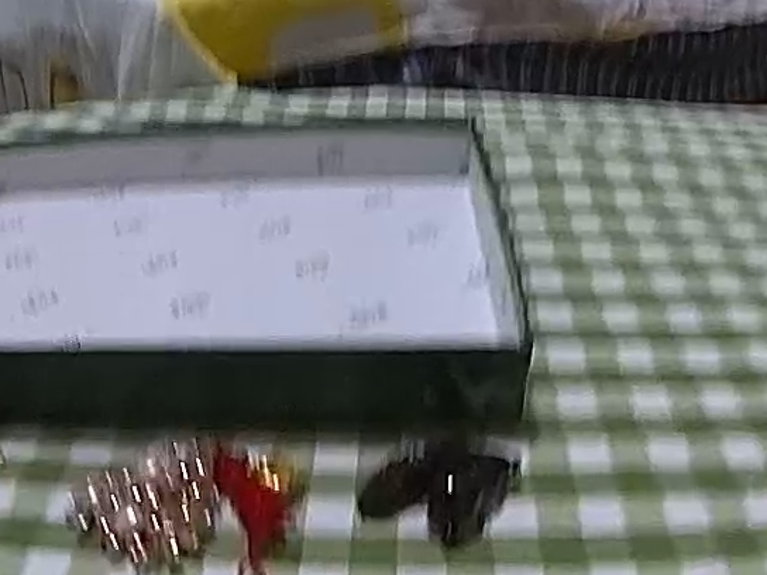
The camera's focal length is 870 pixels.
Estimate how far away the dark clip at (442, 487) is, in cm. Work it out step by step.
Actual span ~ 4.1 cm
Opposite edges: (378, 467), (501, 507)
Span in the image = sqrt((501 - 378)**2 + (507 - 467)**2) = 129 px
Depth = focal length * actual span / span in the image = 870 * 4.1 / 129 = 27.7 cm
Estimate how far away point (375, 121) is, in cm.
45.3
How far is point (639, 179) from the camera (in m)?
0.462
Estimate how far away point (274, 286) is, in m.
0.383
